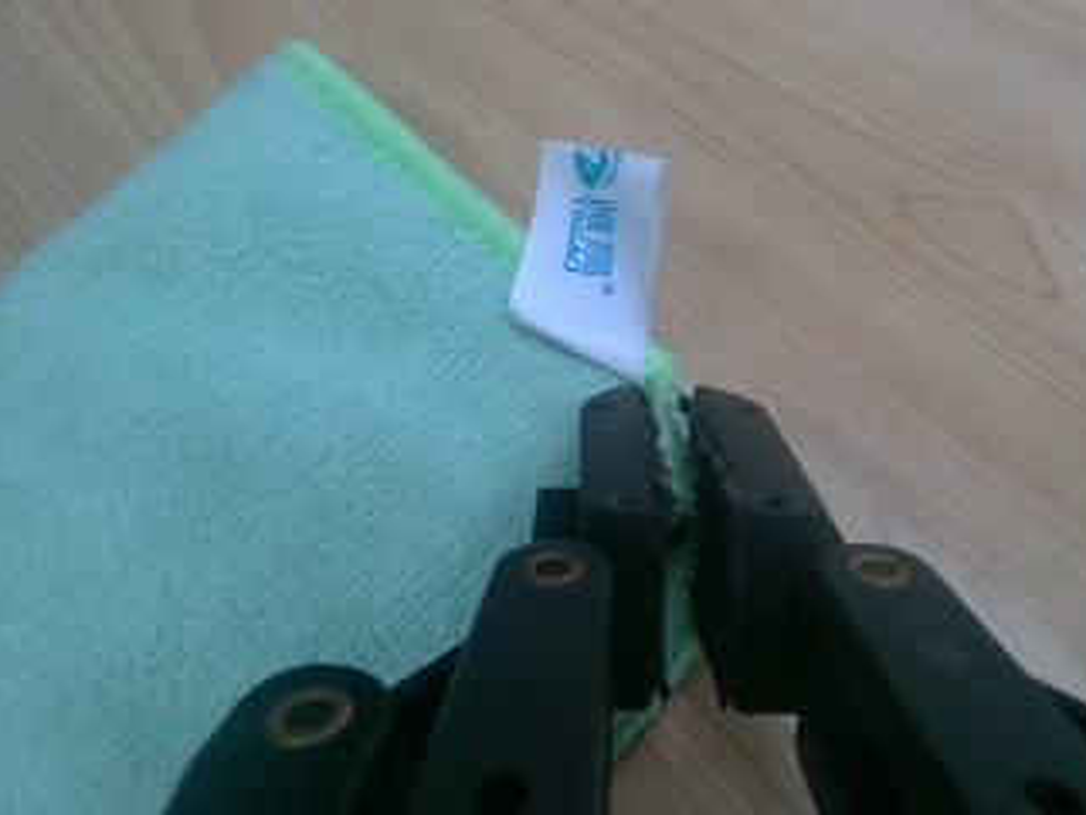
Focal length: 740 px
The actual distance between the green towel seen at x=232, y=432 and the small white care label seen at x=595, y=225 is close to 2 inches.
